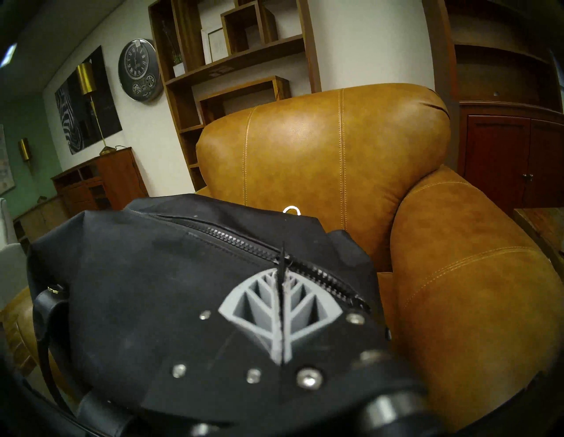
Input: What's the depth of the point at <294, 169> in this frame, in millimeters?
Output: about 573 mm
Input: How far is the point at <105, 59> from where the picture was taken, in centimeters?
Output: about 182.4 cm
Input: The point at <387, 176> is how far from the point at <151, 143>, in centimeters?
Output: about 236.9 cm
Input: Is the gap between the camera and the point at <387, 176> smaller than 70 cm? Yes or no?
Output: yes
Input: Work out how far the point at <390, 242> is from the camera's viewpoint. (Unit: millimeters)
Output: about 503 mm
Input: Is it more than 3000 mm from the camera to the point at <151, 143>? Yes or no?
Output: no
